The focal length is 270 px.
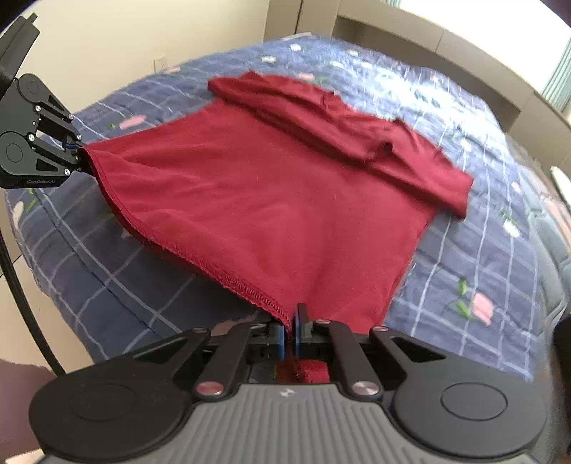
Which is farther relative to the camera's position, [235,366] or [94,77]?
[94,77]

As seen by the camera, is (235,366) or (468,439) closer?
(468,439)

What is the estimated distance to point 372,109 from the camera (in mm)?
524

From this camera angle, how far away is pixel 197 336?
84 mm

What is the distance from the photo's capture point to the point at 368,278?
0.248 meters

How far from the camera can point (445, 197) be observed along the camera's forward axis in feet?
1.030

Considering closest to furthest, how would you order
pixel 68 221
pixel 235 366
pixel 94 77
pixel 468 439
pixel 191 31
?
pixel 468 439 → pixel 235 366 → pixel 68 221 → pixel 94 77 → pixel 191 31

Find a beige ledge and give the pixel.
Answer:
(428, 32)

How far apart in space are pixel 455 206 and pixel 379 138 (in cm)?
16.2

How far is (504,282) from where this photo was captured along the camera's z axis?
0.941 feet

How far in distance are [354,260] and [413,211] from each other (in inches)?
4.86

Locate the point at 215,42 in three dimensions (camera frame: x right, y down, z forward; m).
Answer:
(-0.474, -1.328, 1.278)

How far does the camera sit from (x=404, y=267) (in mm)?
262

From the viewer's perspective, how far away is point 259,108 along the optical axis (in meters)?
0.395

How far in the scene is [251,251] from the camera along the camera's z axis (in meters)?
0.235

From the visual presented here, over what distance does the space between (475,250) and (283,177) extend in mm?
288

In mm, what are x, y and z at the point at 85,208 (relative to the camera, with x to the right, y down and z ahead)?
(-247, -49, 249)

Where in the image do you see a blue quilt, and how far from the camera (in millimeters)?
(464, 250), 306 millimeters

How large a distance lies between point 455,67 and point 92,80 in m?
2.205
